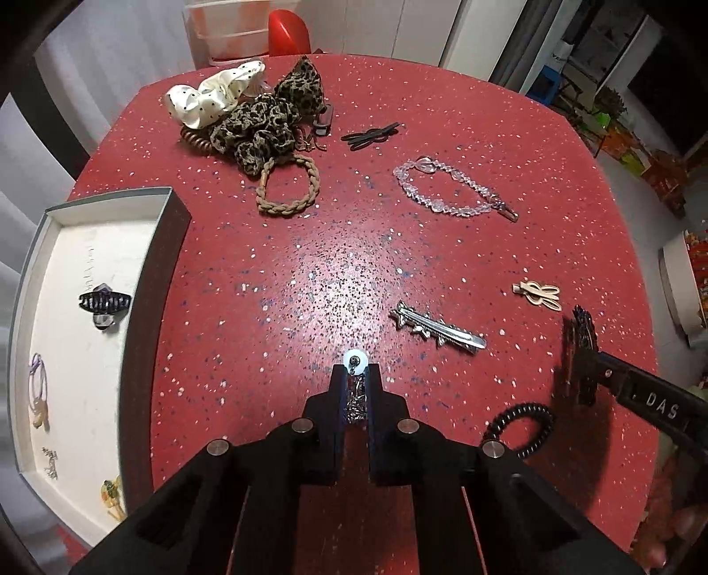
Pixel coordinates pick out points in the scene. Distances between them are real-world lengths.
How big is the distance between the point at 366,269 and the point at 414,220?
0.06 metres

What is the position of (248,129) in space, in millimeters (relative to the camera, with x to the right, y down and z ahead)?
(-81, -130, 164)

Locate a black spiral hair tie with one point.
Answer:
[520, 427]

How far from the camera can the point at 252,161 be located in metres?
0.18

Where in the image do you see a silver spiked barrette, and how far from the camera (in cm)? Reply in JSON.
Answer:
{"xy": [436, 330], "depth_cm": 15.8}

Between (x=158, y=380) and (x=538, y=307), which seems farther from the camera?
(x=538, y=307)

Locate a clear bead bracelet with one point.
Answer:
[447,188]

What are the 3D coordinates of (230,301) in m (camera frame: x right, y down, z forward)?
(-0.078, -0.001, 0.158)

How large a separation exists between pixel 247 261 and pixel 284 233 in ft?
0.10

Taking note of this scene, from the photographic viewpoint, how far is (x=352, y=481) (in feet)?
0.44

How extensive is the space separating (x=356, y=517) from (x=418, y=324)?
0.13 m

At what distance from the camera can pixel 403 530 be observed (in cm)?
12.7

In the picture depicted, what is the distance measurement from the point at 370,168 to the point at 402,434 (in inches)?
7.60

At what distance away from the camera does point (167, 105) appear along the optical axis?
0.491 feet

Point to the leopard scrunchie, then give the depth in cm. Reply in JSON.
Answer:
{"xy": [265, 126], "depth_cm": 17.0}

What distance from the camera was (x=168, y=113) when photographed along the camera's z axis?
21.3 centimetres

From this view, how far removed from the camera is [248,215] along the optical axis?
0.18 metres

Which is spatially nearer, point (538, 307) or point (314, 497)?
point (314, 497)

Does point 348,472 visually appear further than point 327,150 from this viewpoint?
No

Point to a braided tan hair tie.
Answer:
[288,183]

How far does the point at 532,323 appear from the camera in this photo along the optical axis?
6.90 inches

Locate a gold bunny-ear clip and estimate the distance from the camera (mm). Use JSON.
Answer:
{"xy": [537, 293], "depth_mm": 179}

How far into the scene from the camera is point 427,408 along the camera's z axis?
15.2 cm
